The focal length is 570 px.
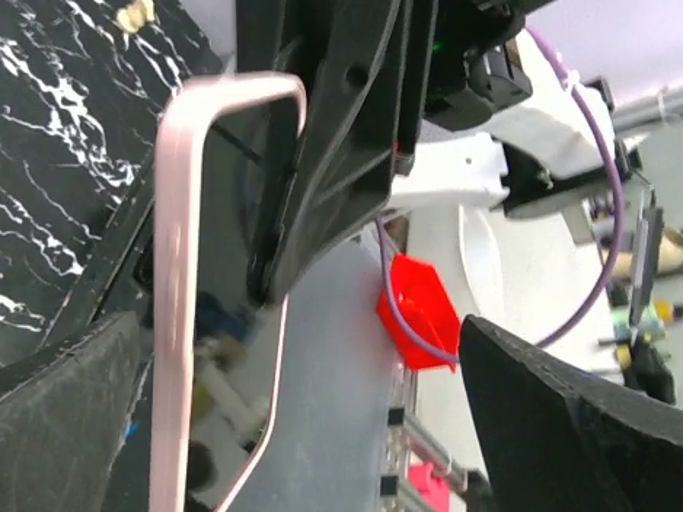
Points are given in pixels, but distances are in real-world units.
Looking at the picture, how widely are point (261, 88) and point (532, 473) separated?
0.377ft

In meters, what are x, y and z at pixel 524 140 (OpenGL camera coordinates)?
(0.138, 0.087, -0.439)

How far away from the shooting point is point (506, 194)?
0.53 m

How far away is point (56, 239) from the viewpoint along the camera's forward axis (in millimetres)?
447

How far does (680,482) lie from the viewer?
0.214ft

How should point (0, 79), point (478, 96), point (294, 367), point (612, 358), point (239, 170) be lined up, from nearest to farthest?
1. point (239, 170)
2. point (478, 96)
3. point (0, 79)
4. point (294, 367)
5. point (612, 358)

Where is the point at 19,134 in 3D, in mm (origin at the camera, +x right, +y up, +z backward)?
(-259, 98, -441)

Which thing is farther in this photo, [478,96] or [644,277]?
[644,277]

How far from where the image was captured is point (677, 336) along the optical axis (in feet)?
8.54

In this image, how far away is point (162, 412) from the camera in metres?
0.14

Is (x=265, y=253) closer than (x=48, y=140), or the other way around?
(x=265, y=253)

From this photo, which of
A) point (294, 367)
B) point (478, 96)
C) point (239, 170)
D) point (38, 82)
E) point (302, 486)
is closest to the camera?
point (239, 170)

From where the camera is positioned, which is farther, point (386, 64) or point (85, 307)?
point (85, 307)

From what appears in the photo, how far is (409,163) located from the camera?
0.24 metres

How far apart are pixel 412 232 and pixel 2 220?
95.7 centimetres

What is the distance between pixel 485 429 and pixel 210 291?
74mm

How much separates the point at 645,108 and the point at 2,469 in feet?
2.59

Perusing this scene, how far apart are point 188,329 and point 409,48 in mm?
144

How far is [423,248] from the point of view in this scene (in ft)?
4.08

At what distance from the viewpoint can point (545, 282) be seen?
2.58m

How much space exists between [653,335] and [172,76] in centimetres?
250.6

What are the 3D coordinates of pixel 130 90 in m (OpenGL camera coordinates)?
(-0.214, 0.167, -0.563)

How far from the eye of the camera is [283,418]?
0.65 metres
